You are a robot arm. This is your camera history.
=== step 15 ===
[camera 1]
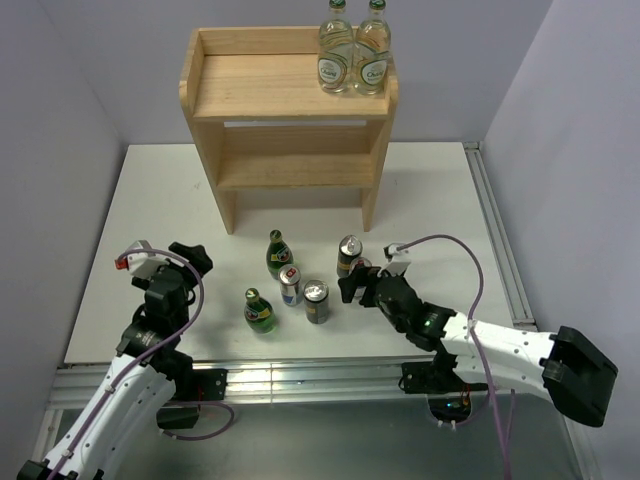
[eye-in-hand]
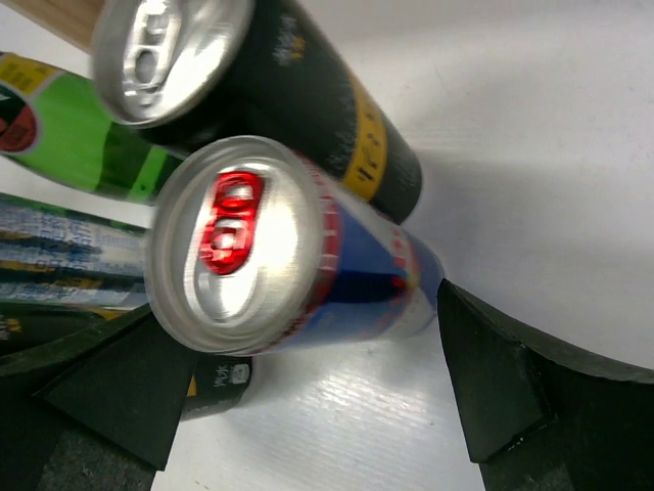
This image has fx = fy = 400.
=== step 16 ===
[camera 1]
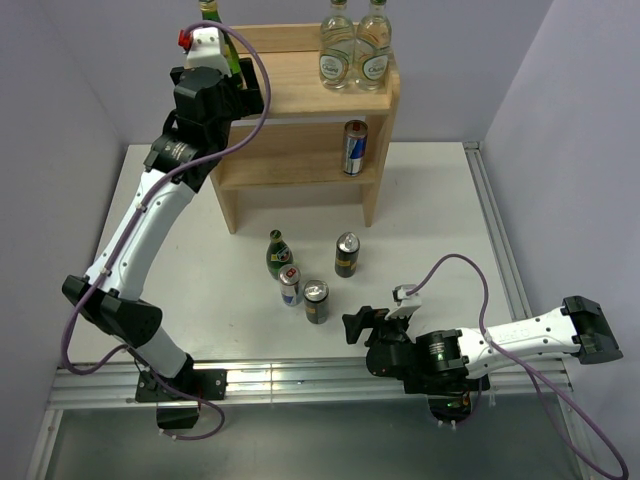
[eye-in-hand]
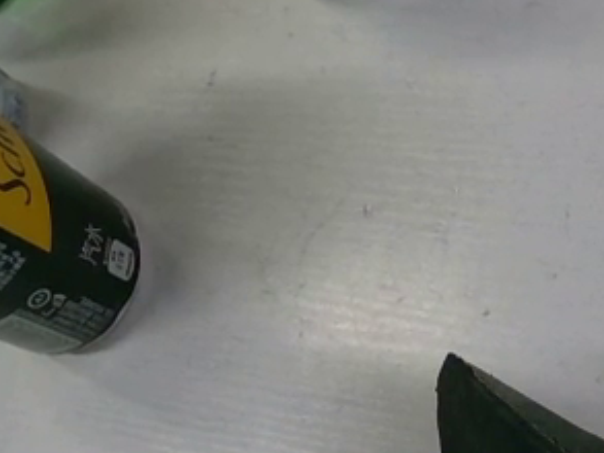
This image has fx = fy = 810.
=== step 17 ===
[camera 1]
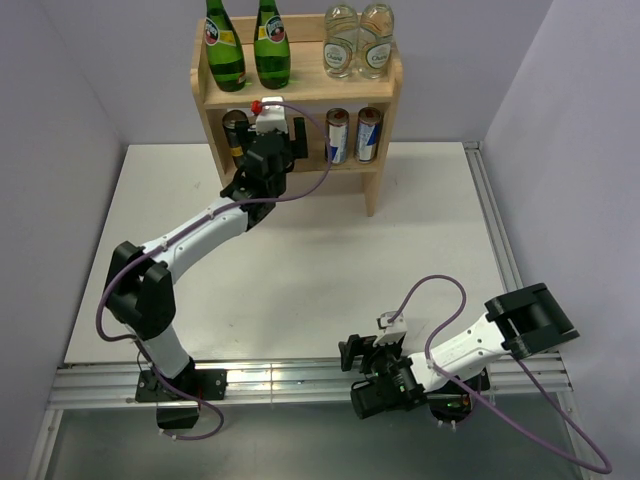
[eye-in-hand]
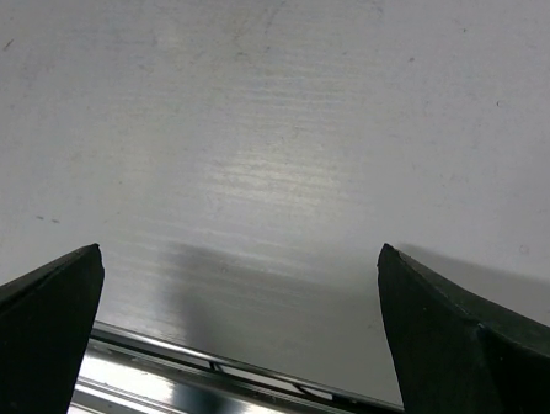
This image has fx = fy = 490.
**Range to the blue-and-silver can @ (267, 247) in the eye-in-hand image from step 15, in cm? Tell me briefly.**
Looks like 9.3cm.

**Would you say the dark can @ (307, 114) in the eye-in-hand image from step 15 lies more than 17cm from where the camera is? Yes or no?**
no

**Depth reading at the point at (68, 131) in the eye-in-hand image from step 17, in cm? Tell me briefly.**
Around 20.0cm.

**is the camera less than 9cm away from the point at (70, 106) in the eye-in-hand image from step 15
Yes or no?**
no

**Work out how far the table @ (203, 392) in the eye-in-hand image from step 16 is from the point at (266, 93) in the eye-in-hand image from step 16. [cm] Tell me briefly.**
Around 9.7cm.

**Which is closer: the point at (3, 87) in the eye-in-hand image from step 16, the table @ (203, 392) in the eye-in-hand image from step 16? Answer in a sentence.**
Pretty sure it's the table @ (203, 392) in the eye-in-hand image from step 16.

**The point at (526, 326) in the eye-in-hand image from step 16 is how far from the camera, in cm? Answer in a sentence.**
Its depth is about 21.1cm.

